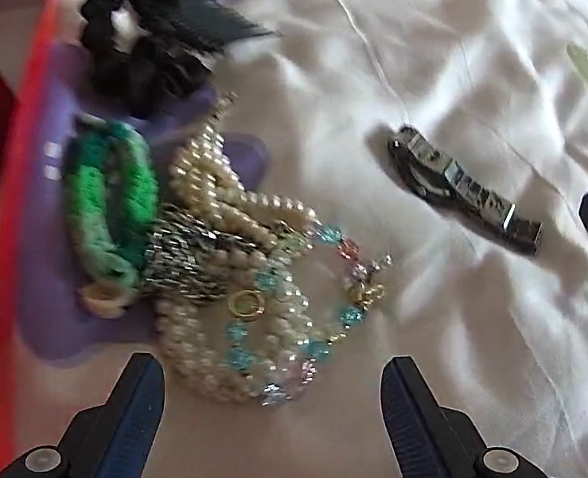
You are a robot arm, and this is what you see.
(1) Say the depth of the spot at pixel <49, 140>. In cm, please. Leave out the unit.
Solution: 18.4
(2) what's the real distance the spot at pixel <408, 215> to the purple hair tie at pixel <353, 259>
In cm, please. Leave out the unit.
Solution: Not in the image.
(3) What distance separates the black scrunchie from the camera, in cm? Leave out the unit.
Solution: 20.4
(4) What's the z-distance of the spot at pixel <435, 169> from the camera, in cm? Leave out the unit.
Solution: 22.2
